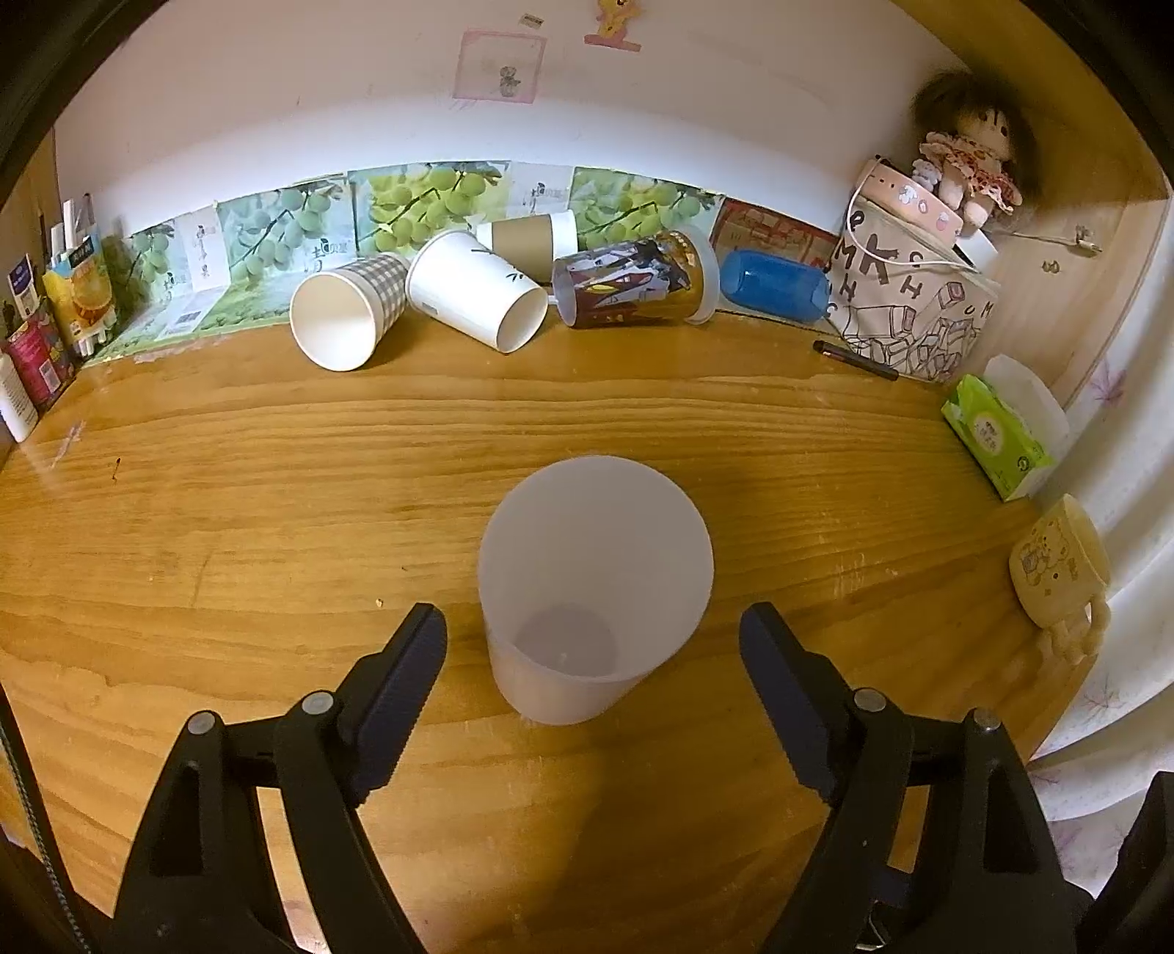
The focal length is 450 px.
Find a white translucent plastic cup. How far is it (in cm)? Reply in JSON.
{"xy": [593, 587], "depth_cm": 10.5}
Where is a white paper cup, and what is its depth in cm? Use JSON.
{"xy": [477, 296], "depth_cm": 26.4}
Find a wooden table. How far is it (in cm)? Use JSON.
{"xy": [220, 498], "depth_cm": 19.0}
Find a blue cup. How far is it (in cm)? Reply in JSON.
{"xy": [770, 285], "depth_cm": 38.7}
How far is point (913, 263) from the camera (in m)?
0.310
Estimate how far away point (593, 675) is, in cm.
9.2
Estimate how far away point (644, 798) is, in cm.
14.5
